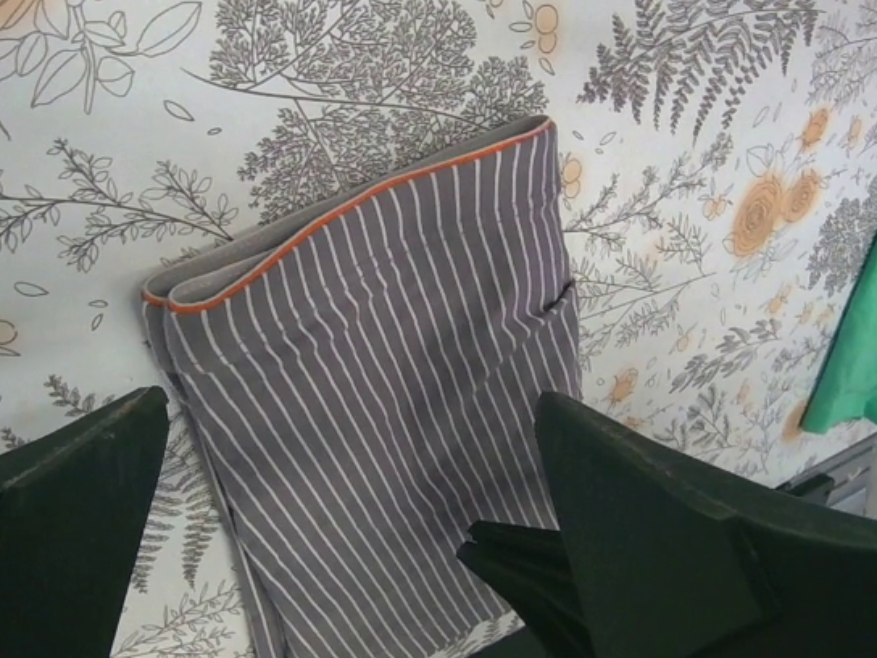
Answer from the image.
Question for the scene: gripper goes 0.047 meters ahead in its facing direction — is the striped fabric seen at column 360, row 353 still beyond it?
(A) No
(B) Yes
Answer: B
